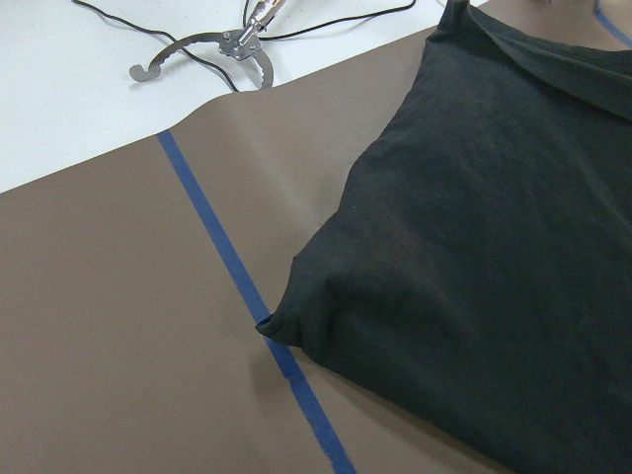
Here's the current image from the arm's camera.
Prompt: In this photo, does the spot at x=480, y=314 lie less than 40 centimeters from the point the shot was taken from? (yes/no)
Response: yes

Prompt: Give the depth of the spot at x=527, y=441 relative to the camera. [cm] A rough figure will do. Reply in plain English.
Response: Roughly 24 centimeters.

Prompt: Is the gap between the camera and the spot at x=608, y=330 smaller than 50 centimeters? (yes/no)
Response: yes

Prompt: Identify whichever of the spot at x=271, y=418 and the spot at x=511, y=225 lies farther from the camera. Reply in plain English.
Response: the spot at x=511, y=225

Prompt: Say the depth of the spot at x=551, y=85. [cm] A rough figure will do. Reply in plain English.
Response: Somewhere near 36 centimeters.

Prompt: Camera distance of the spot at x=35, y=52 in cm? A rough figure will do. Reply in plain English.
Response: Somewhere near 55 centimeters.

